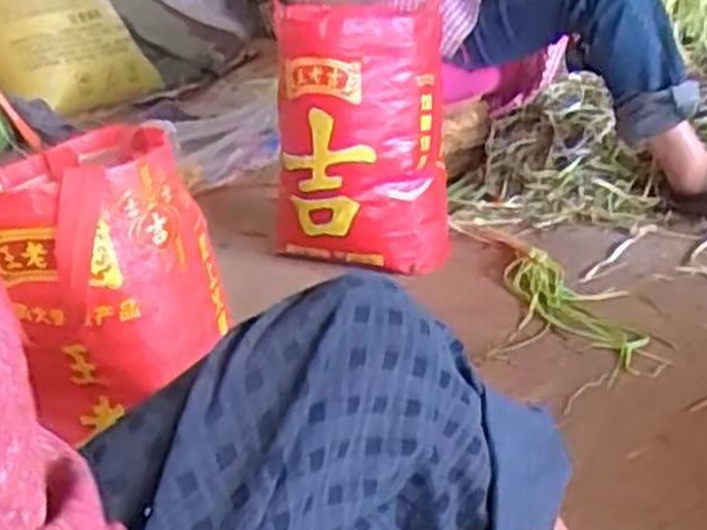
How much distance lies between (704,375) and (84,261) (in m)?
0.746

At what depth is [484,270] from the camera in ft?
4.630

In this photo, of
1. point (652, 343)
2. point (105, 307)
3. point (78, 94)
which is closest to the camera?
point (105, 307)

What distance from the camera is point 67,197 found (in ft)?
2.276

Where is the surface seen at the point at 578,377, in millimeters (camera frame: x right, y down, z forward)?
(270, 135, 1087)

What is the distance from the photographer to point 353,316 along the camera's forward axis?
0.462m

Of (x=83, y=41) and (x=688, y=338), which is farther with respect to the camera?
(x=83, y=41)

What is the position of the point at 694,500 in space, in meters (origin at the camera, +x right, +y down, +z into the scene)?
(0.336, 0.232, 0.890)

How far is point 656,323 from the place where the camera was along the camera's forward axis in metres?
1.197

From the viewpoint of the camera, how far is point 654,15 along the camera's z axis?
54.73 inches

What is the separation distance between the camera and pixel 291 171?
1375mm

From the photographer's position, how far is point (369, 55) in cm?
127.7

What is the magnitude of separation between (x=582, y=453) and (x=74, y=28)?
192.1cm

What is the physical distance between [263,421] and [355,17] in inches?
41.09

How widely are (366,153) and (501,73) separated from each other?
597mm

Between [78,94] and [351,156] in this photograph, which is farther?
[78,94]

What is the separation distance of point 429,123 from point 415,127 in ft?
0.075

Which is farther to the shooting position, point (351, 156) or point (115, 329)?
point (351, 156)

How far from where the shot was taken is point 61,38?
2.377 meters

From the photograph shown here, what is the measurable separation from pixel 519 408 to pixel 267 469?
182 mm

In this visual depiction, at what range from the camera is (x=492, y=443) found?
501 mm

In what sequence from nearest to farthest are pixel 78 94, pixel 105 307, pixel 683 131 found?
pixel 105 307
pixel 683 131
pixel 78 94

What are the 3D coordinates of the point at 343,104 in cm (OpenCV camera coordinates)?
(-1.5, -23.2, 131.1)
